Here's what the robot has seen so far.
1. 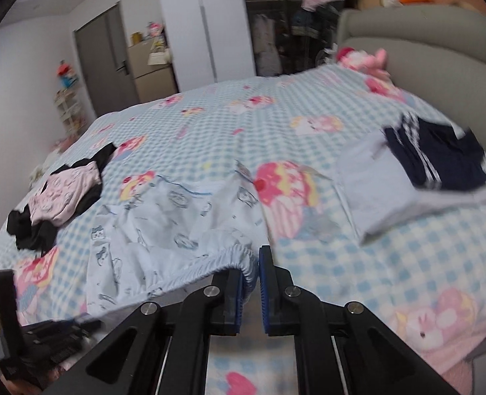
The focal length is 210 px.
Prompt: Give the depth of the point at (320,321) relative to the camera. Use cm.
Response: Around 5.8cm.

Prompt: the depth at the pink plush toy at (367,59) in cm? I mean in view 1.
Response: Around 55.8cm.

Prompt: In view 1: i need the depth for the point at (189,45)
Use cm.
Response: Around 149.0cm.

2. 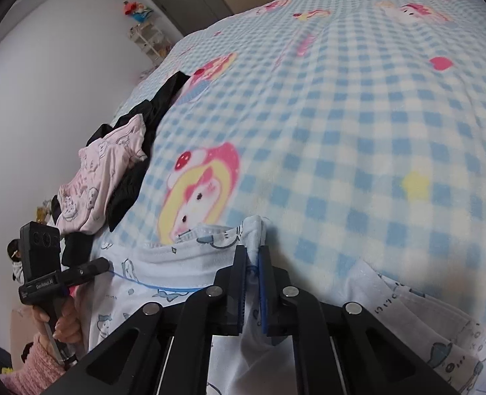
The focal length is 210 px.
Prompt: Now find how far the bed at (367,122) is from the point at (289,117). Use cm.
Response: Around 7.1cm.

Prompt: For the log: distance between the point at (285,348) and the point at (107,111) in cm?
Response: Around 226.8cm.

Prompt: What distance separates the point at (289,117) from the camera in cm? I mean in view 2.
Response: Around 17.3cm.

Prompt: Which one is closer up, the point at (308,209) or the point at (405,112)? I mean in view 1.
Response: The point at (308,209).

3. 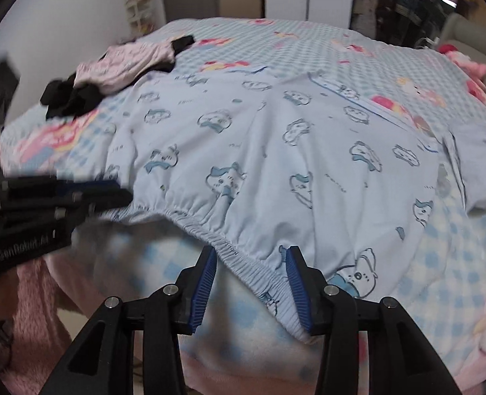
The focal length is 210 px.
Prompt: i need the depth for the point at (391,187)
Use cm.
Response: Around 15.6cm.

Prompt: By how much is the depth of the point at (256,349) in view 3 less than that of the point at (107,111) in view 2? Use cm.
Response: 149.3cm.

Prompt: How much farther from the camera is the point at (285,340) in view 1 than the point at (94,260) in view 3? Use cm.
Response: 3.4cm.

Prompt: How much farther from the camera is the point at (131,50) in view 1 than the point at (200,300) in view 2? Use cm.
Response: 137.6cm.

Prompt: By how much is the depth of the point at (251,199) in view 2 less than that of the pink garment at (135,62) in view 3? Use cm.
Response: 19.8cm.

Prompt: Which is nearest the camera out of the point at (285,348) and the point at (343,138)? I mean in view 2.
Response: The point at (285,348).

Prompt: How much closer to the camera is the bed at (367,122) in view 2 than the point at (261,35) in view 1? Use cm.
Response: 140.7cm.

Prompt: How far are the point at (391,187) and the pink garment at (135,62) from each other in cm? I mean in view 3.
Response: Around 53.6cm.

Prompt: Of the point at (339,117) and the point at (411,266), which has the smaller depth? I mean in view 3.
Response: The point at (411,266).

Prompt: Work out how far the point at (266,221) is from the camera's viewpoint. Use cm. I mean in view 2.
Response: Around 13.7cm.

